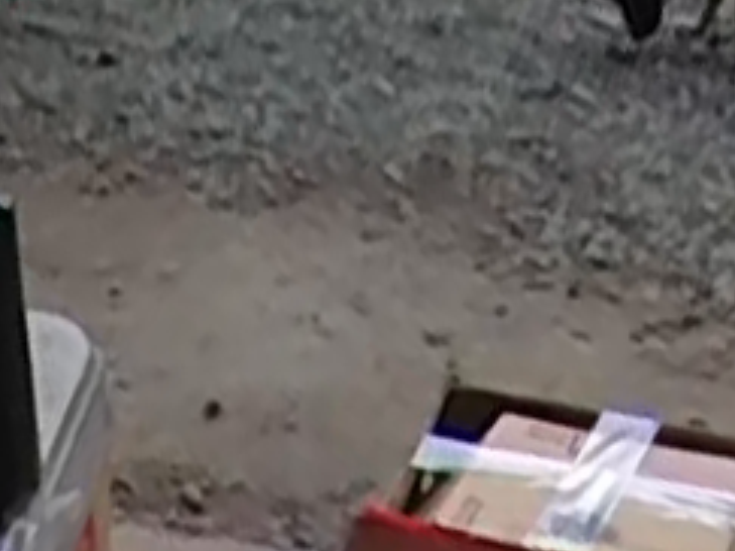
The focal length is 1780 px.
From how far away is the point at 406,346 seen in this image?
2.33m

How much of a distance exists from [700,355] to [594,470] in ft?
3.10

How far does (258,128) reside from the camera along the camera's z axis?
2.97 metres

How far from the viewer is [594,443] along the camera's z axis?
1.44 metres

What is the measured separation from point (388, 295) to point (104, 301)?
1.293ft

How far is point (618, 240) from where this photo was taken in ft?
8.55

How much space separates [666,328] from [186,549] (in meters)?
0.74

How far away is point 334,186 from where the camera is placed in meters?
2.78

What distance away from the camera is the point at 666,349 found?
2.29m

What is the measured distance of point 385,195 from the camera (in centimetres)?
278.5

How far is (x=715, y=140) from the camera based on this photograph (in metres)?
2.92

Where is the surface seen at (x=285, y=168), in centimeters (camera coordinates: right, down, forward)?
(-12.8, -16.8, 280.7)

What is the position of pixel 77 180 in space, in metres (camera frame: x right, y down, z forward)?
(-0.424, -0.139, 2.610)

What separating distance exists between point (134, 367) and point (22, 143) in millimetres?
803

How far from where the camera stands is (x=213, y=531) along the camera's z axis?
195.6 centimetres

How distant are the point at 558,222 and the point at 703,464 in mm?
1274

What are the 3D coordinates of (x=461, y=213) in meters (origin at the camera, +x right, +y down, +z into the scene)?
(0.144, -0.095, 2.739)

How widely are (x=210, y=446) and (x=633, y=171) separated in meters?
1.05
